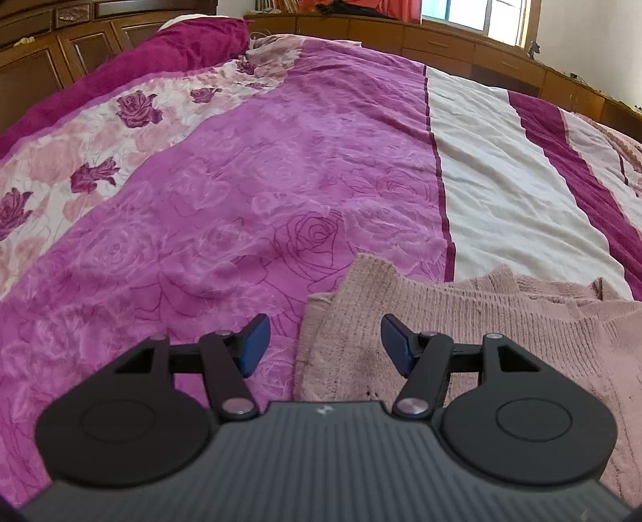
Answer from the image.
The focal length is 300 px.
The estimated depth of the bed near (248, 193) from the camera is 12.3 inches.
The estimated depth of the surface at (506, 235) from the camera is 11.8 inches.
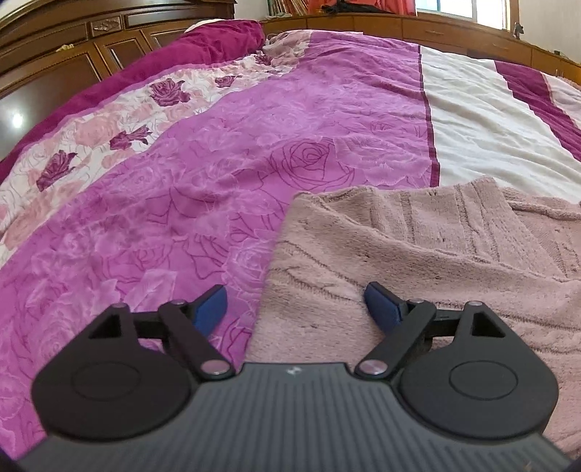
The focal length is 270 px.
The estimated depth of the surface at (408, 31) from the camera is 60.8 inches.
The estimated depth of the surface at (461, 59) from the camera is 26.7 inches.
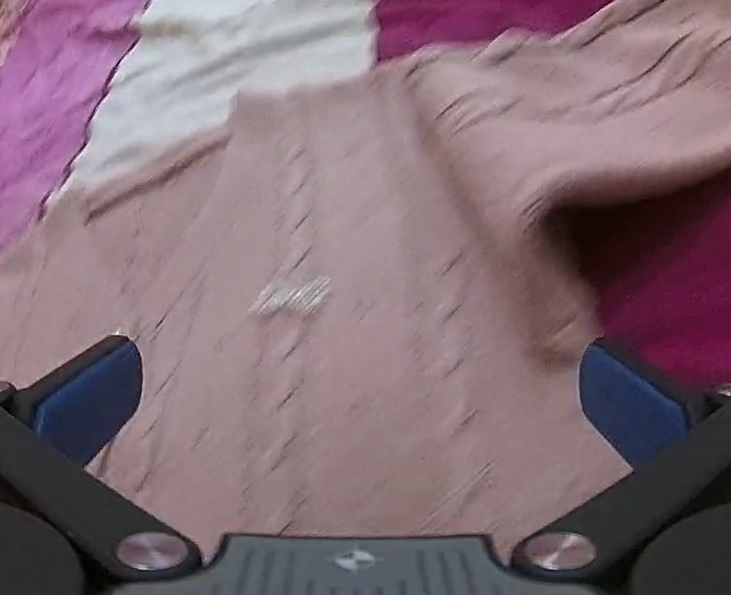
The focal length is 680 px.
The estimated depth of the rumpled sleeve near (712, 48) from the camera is 10.2 inches.
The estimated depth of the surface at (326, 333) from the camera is 10.8 inches.
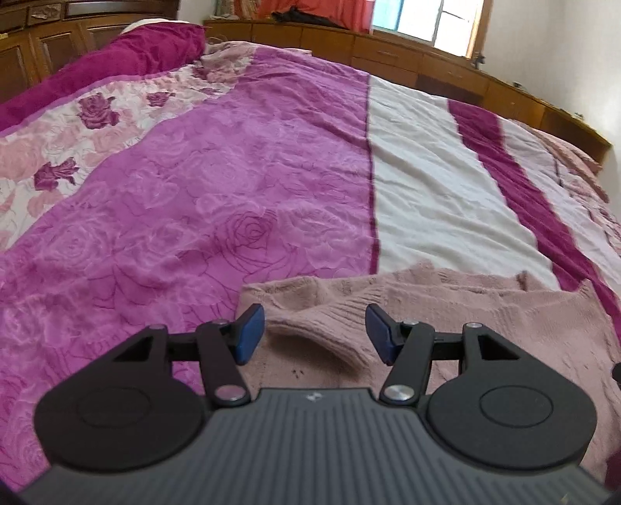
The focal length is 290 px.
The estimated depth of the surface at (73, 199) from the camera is 11.0 inches.
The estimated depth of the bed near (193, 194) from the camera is 12.5 inches.
